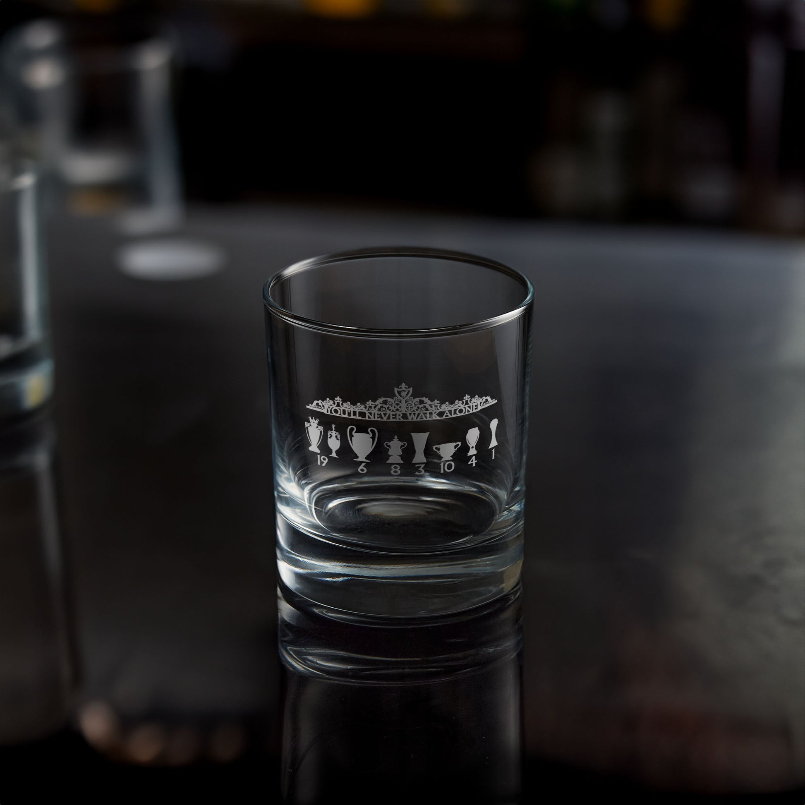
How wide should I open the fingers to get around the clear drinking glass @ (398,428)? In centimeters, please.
7.6 cm.

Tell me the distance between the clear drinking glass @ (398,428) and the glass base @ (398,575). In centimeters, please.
4.5 cm.

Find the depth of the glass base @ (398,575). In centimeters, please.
50.7 cm.

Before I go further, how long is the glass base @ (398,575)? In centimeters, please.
7.3 cm.

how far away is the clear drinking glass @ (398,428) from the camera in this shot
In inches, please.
19.7 in.

